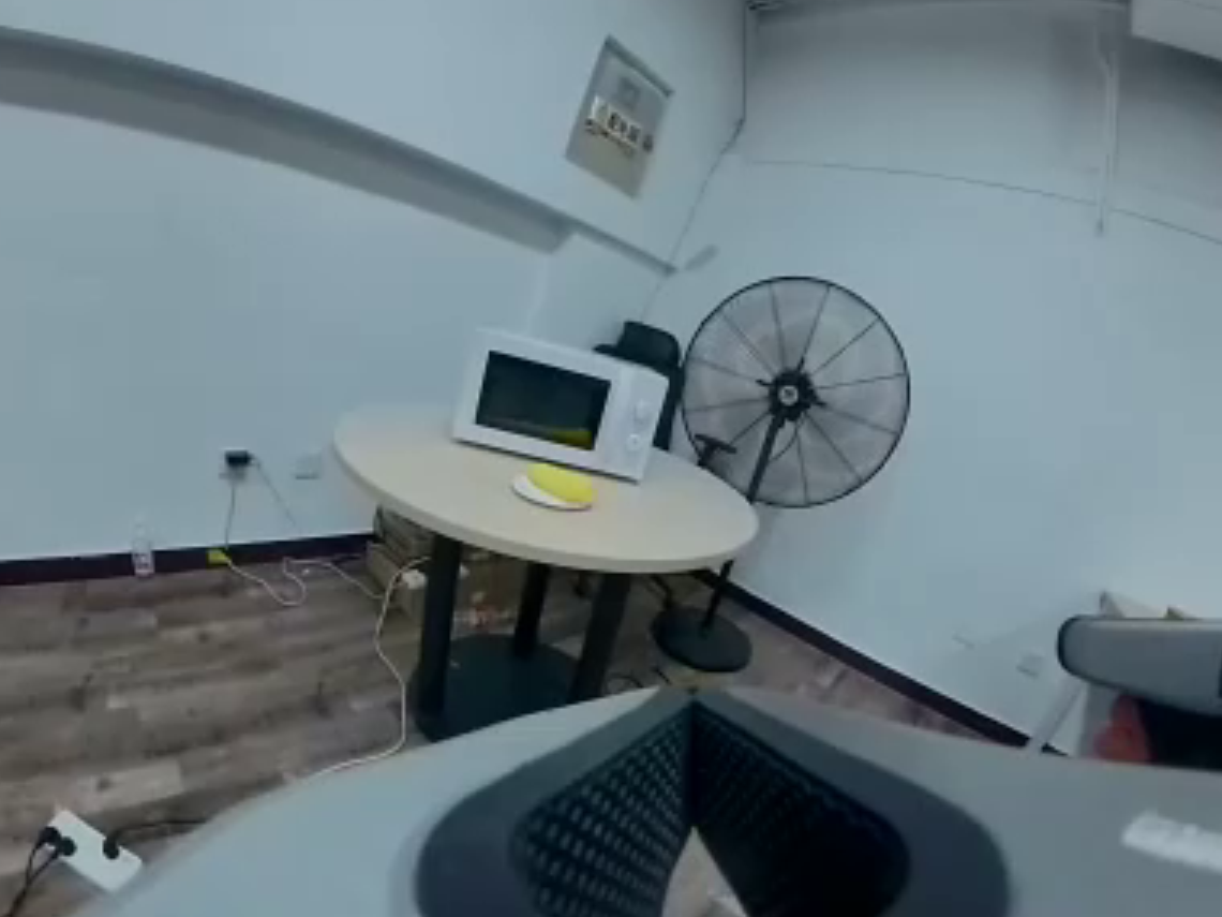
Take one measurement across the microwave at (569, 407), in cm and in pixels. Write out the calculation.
Physical size ≈ 42.2 cm
Opposite edges: (465, 382), (653, 427)
Size in the image = √((653 − 465)² + (427 − 382)²) = 193 px
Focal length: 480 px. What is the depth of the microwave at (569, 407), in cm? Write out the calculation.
Depth = focal length × physical size / size in the image = 480 × 42.2 / 193 = 105.0 cm
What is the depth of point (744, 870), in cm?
8.4
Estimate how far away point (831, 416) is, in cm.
160.3
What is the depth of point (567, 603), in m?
1.886
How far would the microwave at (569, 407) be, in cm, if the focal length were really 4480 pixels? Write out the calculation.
Depth = focal length × physical size / size in the image = 4480 × 42.2 / 193 = 979.6 cm
